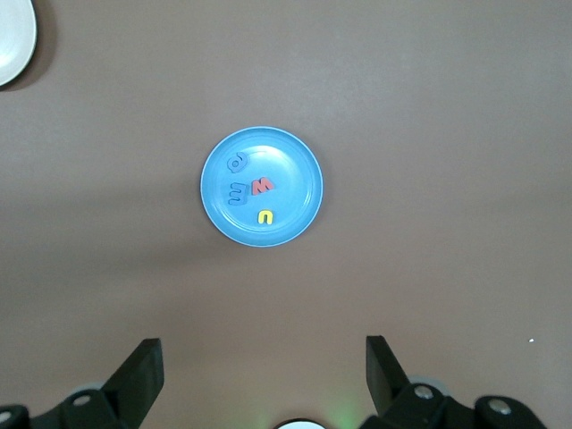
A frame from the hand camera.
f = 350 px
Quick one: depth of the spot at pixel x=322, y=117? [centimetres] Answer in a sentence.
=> The camera sees the spot at pixel x=322, y=117 at a depth of 56 cm.
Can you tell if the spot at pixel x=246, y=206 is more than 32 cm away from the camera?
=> yes
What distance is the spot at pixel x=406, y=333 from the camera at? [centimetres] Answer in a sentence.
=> Relative to the camera, the spot at pixel x=406, y=333 sits at a depth of 67 cm.
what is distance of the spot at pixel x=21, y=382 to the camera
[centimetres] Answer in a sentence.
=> The range from the camera to the spot at pixel x=21, y=382 is 63 cm.
